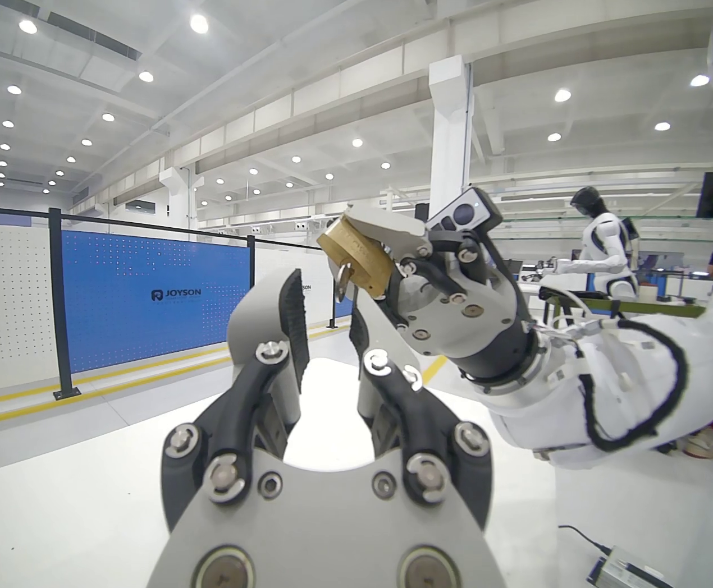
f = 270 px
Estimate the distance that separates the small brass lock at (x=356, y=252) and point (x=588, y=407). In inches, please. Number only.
9.0
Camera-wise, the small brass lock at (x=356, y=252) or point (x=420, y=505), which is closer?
point (x=420, y=505)
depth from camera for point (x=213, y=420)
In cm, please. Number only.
7.8
